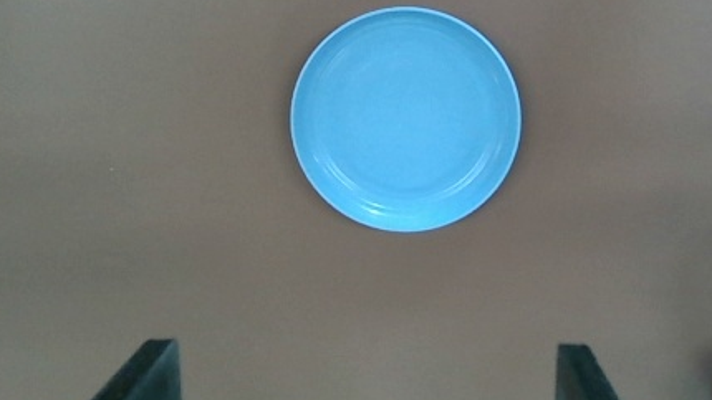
For a straight-on approach to the blue plate near (406, 119), shift the end effector 0.2 in to the right and 0.7 in up.
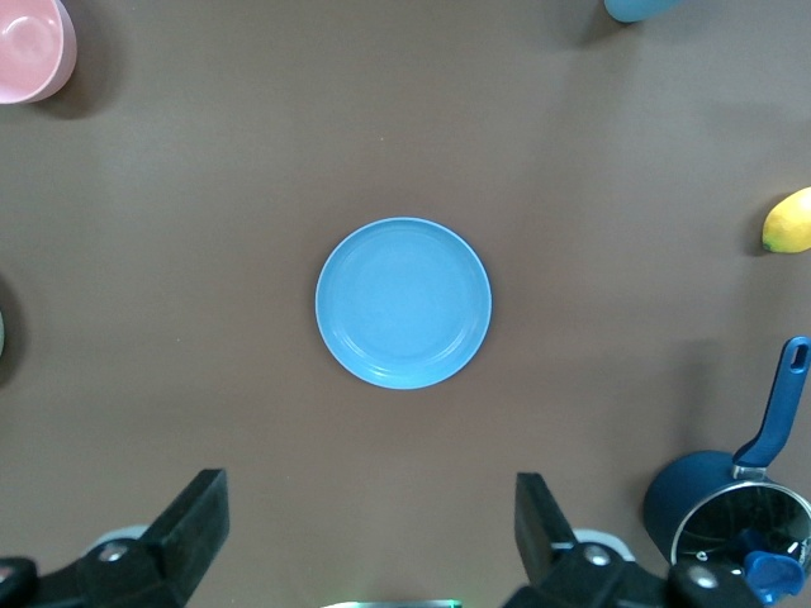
For a straight-on approach to the blue plate near (403, 300), shift the end effector 0.3 in to the right and 0.7 in up.
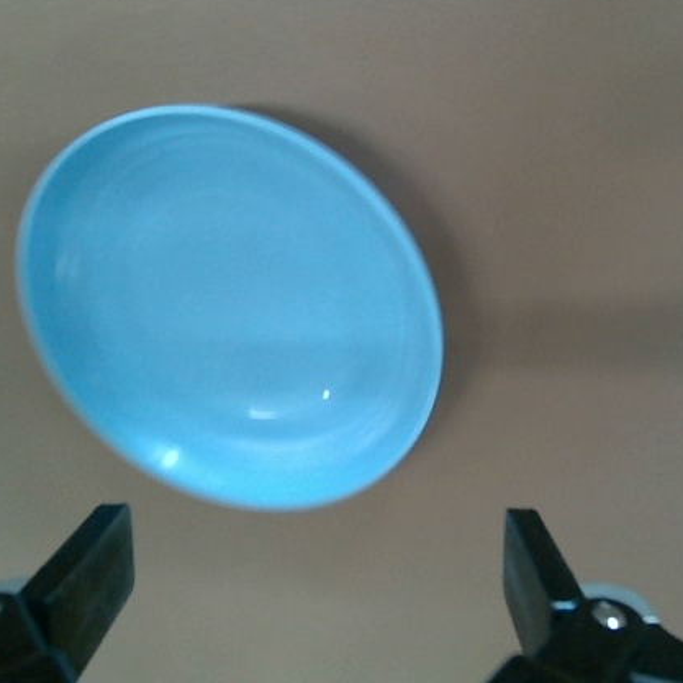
For a straight-on approach to the blue plate near (228, 302), shift the end effector 2.1 in to the left and 1.5 in up.
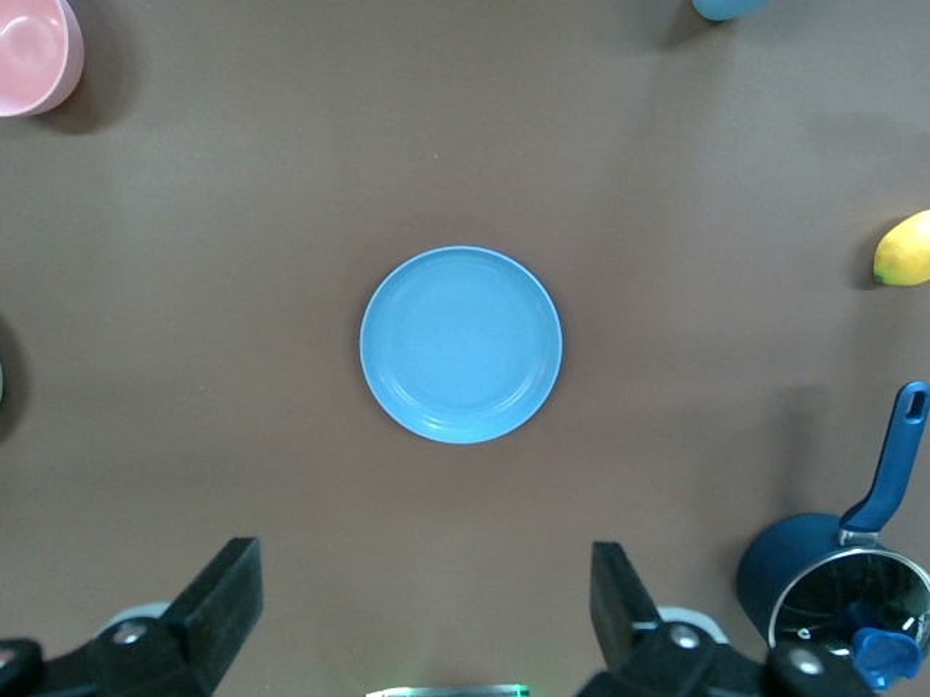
For a straight-on approach to the blue plate near (459, 325), shift the end effector 0.2 in to the right and 1.5 in up.
